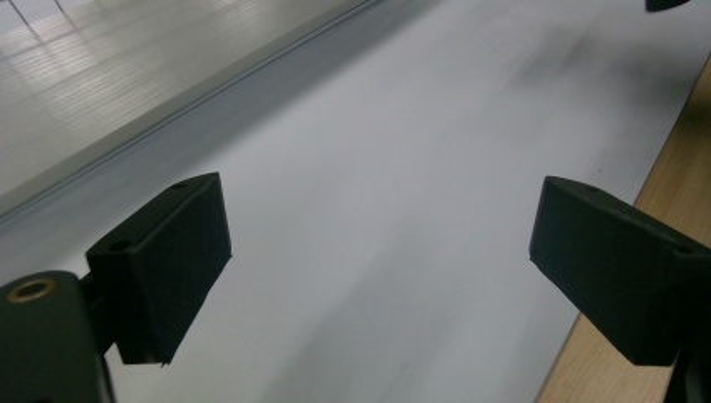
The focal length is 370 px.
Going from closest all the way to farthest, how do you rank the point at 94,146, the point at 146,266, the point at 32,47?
the point at 146,266
the point at 94,146
the point at 32,47

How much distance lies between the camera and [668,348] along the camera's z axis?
6.3 centimetres

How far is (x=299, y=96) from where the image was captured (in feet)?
0.80

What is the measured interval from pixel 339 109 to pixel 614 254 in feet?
0.63

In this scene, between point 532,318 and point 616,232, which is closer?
point 616,232

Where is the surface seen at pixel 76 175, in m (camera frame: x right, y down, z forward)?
(-0.151, -0.014, 0.194)

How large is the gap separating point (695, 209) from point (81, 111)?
0.35m

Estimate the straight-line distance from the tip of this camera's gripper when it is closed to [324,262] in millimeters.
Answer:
71

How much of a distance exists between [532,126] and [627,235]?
0.607ft

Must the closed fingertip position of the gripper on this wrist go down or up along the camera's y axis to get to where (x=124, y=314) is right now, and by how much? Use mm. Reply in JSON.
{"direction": "down", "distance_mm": 20}

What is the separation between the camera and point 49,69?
0.766 ft

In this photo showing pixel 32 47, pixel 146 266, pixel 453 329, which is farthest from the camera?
pixel 32 47

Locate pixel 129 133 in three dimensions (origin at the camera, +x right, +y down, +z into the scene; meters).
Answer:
(-0.129, -0.039, 0.206)

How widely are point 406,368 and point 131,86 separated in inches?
8.88

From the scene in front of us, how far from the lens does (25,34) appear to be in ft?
0.84

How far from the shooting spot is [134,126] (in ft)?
0.68

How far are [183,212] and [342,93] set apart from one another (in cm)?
18.8

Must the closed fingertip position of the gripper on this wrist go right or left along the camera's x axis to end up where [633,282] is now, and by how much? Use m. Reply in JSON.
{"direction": "right", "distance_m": 0.041}

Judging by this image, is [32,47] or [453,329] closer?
[453,329]

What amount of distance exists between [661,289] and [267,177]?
177 mm

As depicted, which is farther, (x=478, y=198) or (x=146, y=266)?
(x=478, y=198)

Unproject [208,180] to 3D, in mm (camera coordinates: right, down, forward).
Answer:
(-37, -5, 91)

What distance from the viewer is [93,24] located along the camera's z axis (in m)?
0.27

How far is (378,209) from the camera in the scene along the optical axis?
192 mm

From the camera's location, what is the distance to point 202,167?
206mm

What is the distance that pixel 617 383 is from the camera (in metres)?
0.16

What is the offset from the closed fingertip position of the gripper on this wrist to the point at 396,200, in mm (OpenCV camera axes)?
(12, -3, 83)
